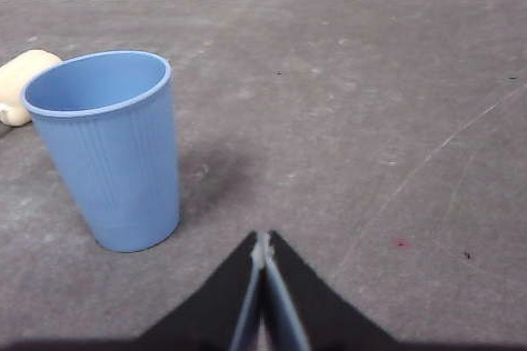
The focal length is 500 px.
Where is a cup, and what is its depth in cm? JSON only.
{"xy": [88, 137], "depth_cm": 26.2}
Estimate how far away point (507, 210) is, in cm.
31.6
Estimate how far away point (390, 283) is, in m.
0.275
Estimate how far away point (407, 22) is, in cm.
61.0
